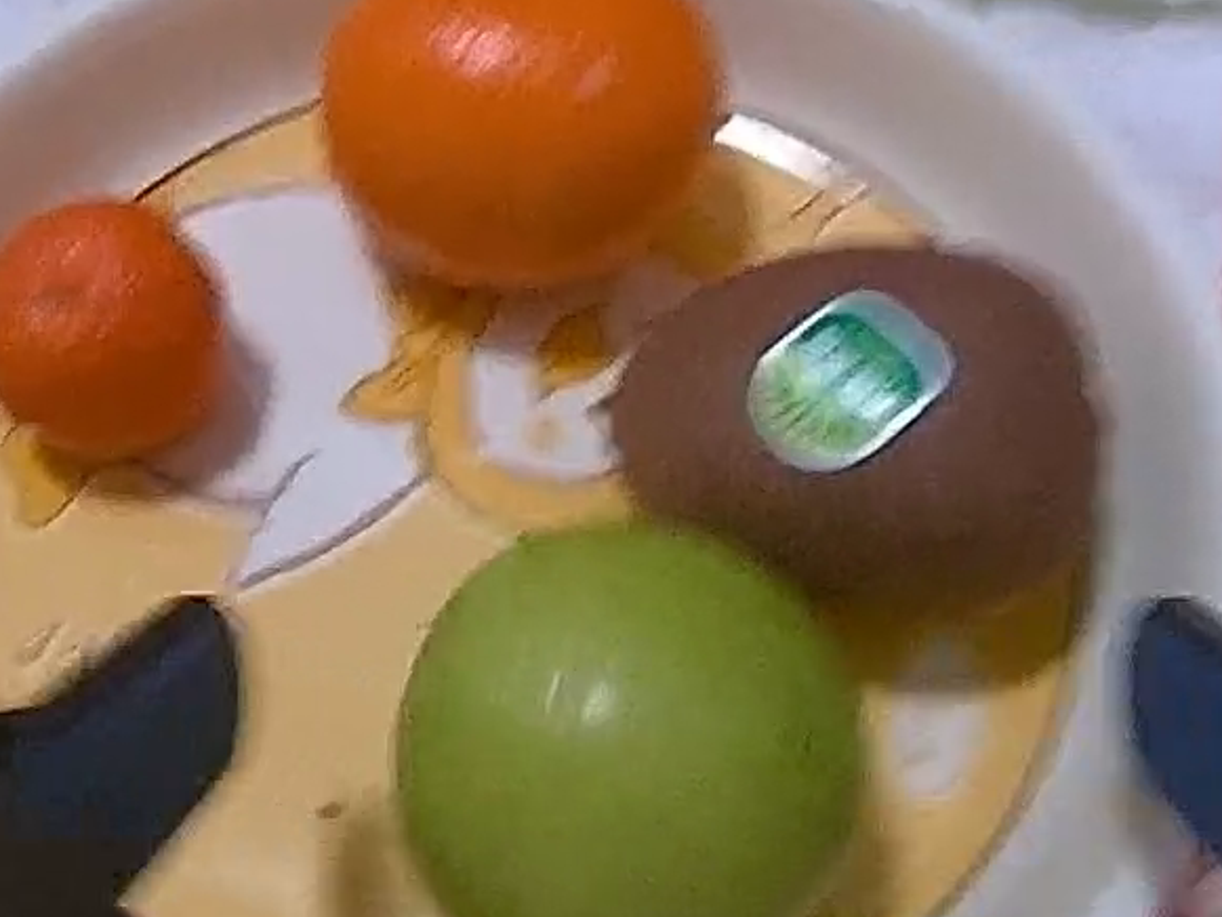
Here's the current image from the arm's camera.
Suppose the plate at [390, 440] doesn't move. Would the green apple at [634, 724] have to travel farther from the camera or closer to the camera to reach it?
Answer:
farther
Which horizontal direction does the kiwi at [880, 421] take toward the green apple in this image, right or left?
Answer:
left
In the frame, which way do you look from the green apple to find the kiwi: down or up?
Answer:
up
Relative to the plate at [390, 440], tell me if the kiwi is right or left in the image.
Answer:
right
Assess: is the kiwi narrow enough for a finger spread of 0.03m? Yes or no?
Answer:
no
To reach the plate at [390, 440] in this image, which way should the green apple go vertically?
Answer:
up
